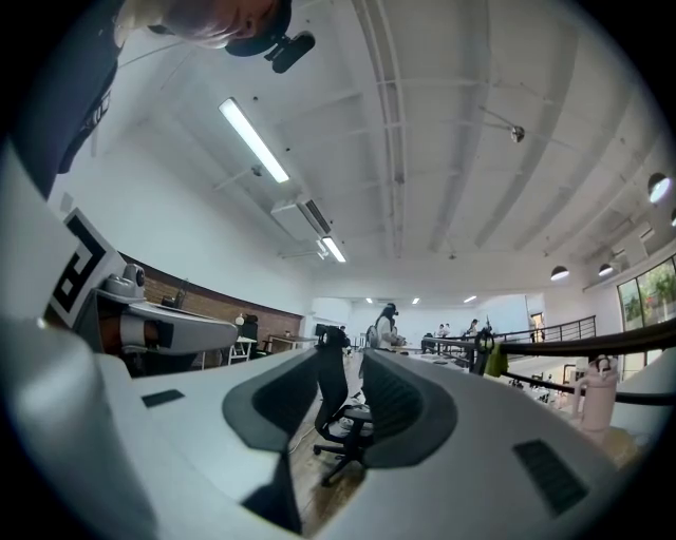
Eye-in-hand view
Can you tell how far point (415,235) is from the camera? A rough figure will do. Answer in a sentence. The range from the camera to point (415,235) is 4.0m.
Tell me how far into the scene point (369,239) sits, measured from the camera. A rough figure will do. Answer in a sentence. The range from the camera to point (369,239) is 4.2m.
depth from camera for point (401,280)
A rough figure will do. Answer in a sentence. The range from the camera to point (401,280) is 4.6m.
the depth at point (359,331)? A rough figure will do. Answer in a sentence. The z-distance from the camera to point (359,331) is 6.3m.
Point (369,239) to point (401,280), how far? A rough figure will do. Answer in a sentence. The distance from point (369,239) to point (401,280) is 1.6m.
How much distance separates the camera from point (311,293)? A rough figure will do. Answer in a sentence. Point (311,293) lies at roughly 5.4m from the camera.
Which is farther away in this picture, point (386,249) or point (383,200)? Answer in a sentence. Between point (386,249) and point (383,200), the object deeper in the scene is point (386,249).
